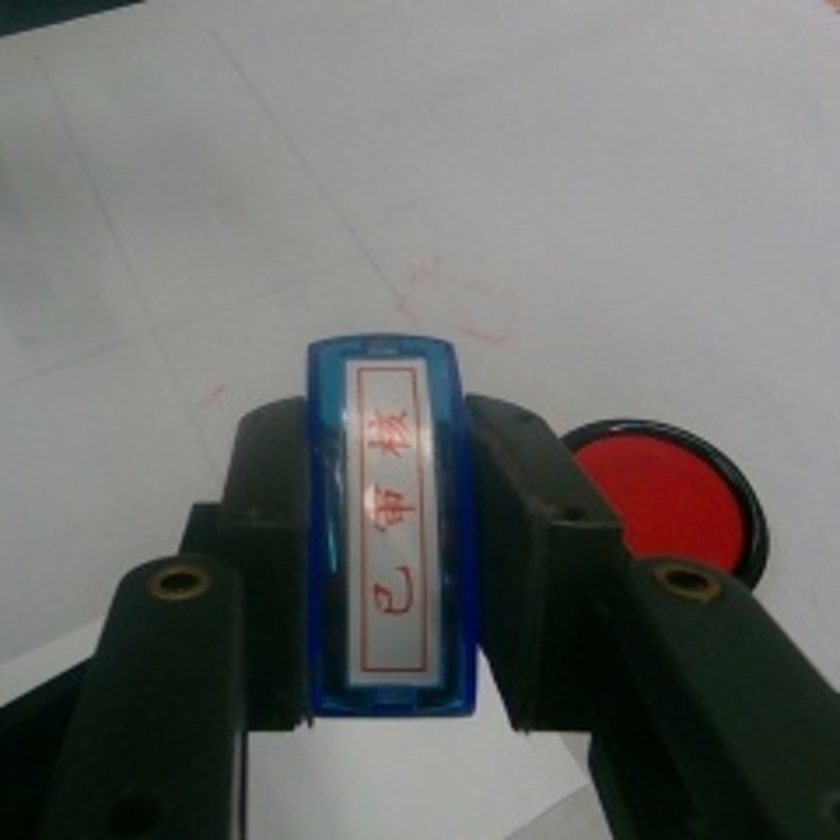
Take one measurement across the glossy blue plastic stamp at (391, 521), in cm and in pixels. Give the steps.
Real size ≈ 4.4 cm
Edges: (389, 337), (395, 715)
Size in the image = √((395 - 389)² + (715 - 337)²) = 378 px
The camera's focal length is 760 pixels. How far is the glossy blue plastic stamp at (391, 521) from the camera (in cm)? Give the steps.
Distance = focal length · real size / size in the image = 760 · 4.4 / 378 = 8.8 cm
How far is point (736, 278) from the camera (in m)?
0.296
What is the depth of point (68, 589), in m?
0.239
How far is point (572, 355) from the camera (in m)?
0.279
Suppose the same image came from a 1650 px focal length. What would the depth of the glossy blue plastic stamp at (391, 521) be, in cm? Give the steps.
Distance = focal length · real size / size in the image = 1650 · 4.4 / 378 = 19.2 cm
